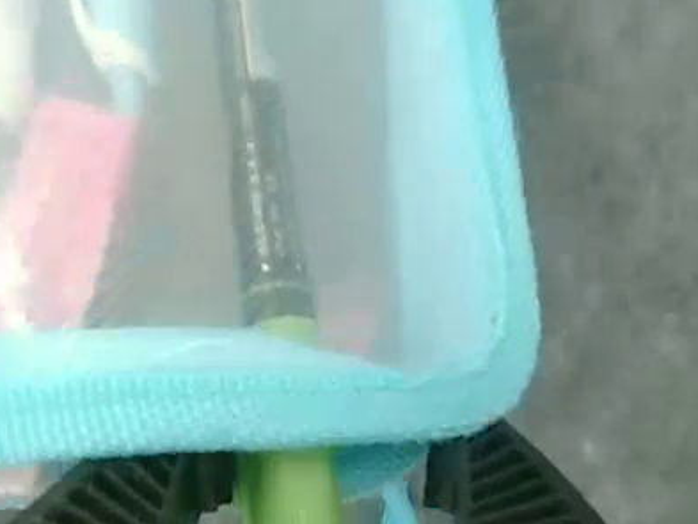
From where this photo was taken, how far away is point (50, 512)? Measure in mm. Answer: Roughly 92 millimeters
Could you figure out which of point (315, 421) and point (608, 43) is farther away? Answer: Point (608, 43)
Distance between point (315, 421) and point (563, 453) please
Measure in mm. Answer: Roughly 133 millimeters
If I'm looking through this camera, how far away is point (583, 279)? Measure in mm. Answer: Roughly 211 millimeters
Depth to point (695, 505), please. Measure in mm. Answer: Roughly 220 millimeters
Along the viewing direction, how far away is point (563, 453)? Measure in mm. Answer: Roughly 215 millimeters
